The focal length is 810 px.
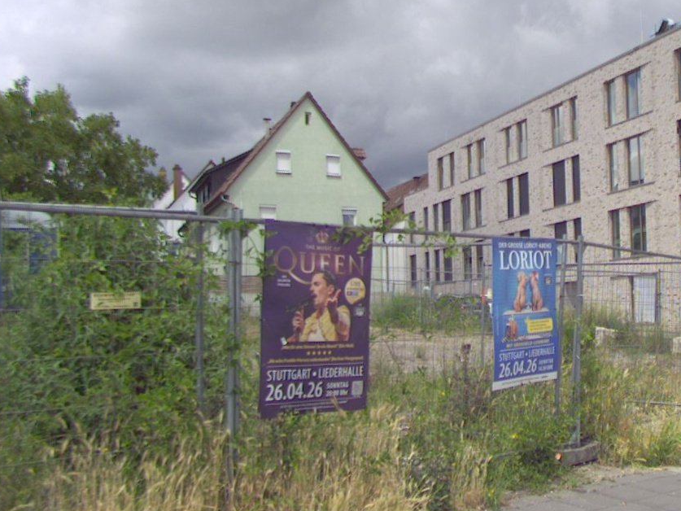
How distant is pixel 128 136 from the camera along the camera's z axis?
143 ft

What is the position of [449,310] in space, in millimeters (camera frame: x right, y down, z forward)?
(815, 390, 5958)

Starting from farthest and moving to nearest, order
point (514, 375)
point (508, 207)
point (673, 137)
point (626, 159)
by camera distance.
1. point (508, 207)
2. point (626, 159)
3. point (673, 137)
4. point (514, 375)

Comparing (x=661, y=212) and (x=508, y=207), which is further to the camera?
(x=508, y=207)

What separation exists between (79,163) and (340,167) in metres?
15.0

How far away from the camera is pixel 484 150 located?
54.5m

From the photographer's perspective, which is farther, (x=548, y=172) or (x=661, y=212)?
(x=548, y=172)

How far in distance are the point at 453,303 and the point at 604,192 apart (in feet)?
123

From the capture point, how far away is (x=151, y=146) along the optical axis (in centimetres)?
4401

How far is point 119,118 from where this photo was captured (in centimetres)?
4190

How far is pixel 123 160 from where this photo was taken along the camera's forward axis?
143ft

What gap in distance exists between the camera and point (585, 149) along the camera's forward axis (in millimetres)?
42765

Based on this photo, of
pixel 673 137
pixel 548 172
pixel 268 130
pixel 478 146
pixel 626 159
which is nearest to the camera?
pixel 673 137

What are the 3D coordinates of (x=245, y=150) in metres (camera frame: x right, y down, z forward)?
(-4.99, -5.49, 45.95)

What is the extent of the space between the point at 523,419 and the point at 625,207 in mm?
34756

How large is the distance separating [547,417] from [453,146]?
52.7m

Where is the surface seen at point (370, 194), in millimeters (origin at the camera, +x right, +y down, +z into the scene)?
(1559, -2868, 39868)

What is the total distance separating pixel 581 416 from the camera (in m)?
7.36

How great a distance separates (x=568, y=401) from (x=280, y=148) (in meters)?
32.6

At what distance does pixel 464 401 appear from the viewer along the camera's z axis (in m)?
7.70

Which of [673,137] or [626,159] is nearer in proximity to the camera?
[673,137]

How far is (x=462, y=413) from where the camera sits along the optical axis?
7.84 m

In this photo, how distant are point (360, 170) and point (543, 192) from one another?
1292cm
